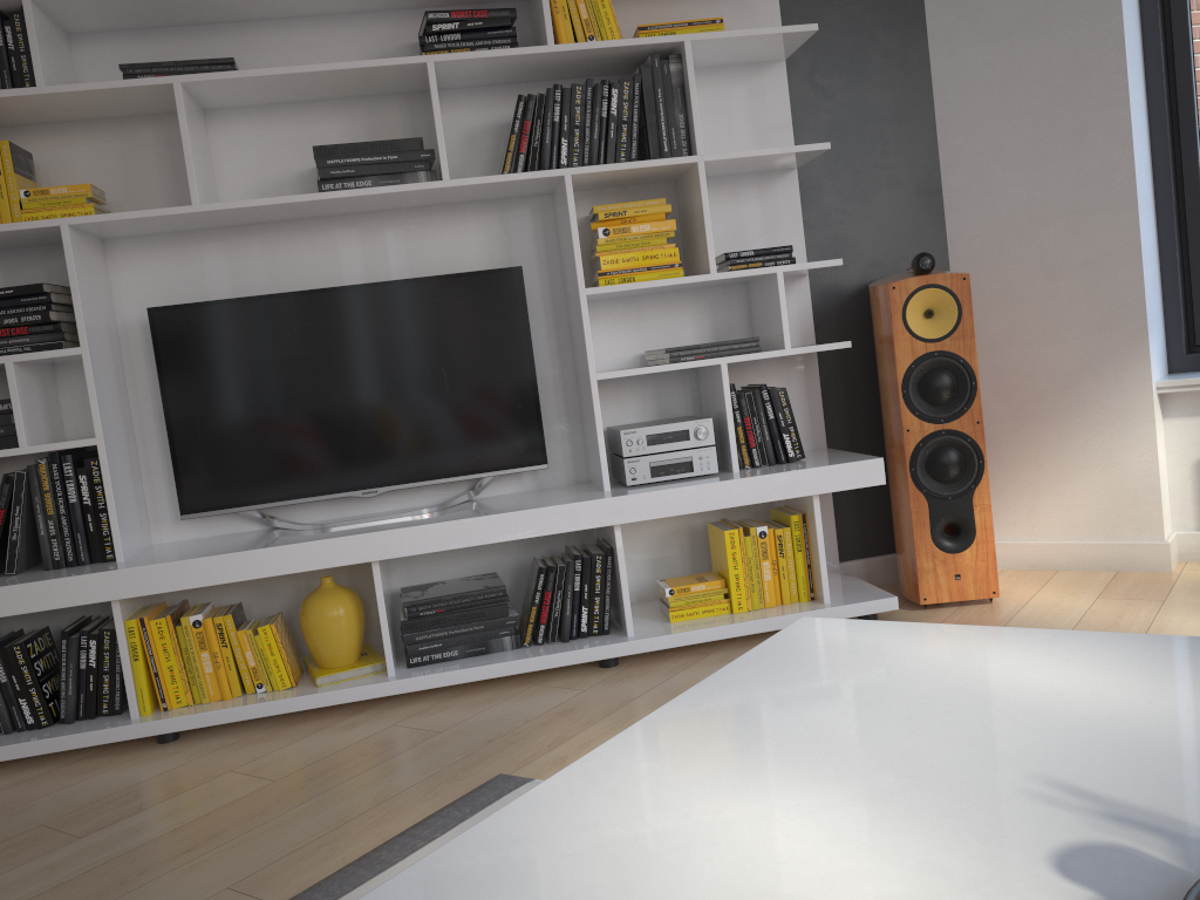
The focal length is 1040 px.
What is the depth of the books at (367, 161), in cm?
309.6
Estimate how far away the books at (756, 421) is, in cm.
327.6
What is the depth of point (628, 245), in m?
3.21
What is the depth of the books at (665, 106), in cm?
321.1
